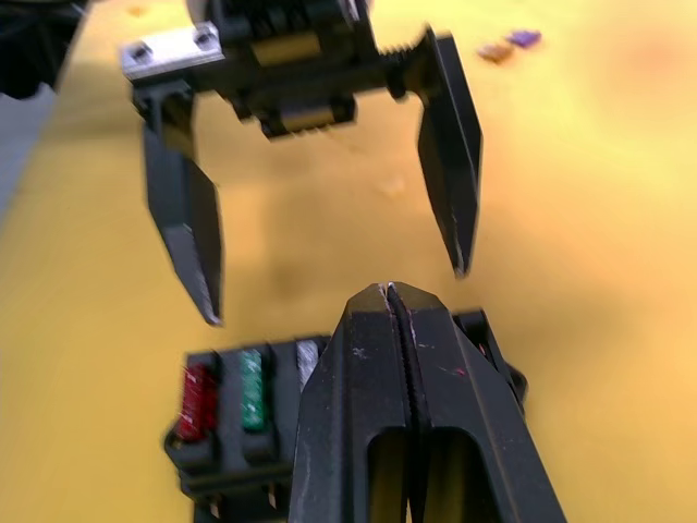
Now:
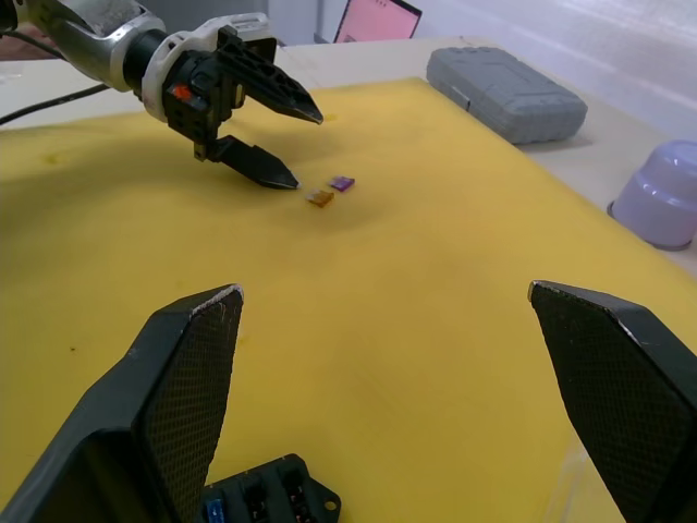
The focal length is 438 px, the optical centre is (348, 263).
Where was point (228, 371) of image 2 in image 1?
on the gripper
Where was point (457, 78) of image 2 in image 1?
out of view
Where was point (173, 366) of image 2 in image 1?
on the gripper
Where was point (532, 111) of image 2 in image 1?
out of view
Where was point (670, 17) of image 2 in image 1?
out of view
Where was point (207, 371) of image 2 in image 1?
on the gripper
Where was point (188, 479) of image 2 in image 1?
on the gripper
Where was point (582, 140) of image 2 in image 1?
out of view
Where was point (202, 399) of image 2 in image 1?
on the gripper
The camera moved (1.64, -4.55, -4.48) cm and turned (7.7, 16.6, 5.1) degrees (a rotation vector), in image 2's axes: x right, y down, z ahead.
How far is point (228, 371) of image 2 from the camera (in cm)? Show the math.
In image 1: it moves with the camera, so can't triangulate
Depth ≈ 9.3 cm
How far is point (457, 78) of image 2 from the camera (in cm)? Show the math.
In image 1: out of view, so can't triangulate
Depth ≈ 57.9 cm
